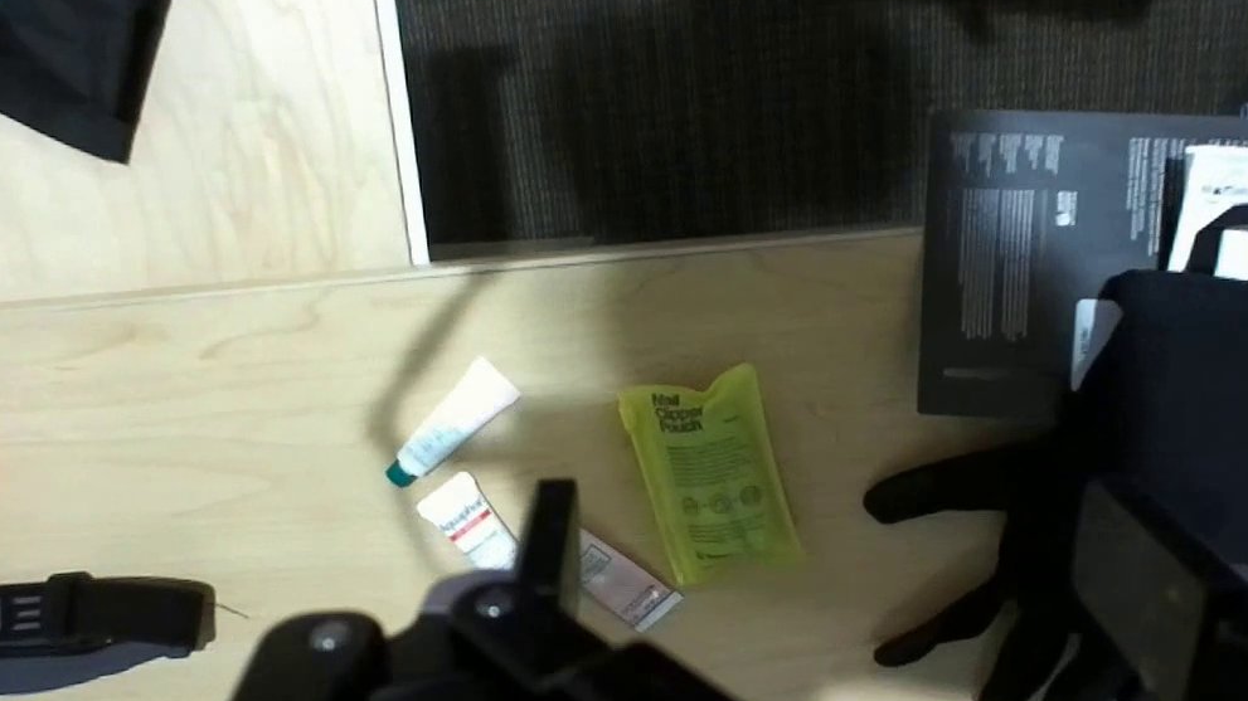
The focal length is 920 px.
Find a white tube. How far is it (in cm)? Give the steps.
Position in the image: (457, 418)
Edge pixels: (386, 472), (502, 374)
Apparent span = sqrt((502 - 386)^2 + (472 - 374)^2) = 152 px
Real span ≈ 7.1 cm
Depth = focal length * real span / apparent span = 920 * 7.1 / 152 = 43.0 cm
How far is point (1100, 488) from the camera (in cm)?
15.3
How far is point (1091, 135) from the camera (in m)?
0.37
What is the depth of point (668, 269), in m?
0.40
